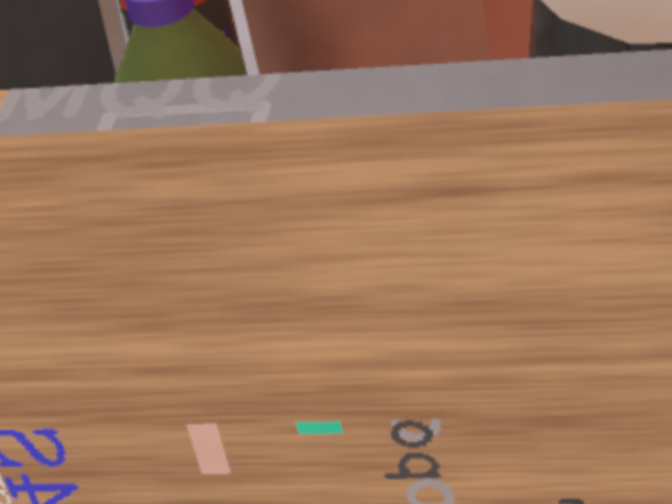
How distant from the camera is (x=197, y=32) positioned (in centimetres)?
83.9

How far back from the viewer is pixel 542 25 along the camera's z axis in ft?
1.738

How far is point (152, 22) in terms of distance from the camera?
828 mm

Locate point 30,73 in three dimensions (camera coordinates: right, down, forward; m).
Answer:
(-0.159, -0.093, 0.970)

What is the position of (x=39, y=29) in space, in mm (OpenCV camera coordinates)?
(-152, -115, 959)

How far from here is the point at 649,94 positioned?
0.410 meters

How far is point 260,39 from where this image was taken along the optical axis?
1.003 meters

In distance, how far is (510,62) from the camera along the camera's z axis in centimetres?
43.0

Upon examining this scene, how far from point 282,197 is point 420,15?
0.336m

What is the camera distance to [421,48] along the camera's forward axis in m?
0.778

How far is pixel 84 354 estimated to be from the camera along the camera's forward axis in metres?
0.486

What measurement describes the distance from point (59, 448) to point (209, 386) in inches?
2.07

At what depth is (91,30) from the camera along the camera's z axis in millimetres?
959

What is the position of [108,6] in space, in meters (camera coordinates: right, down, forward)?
(-0.116, -0.126, 0.953)
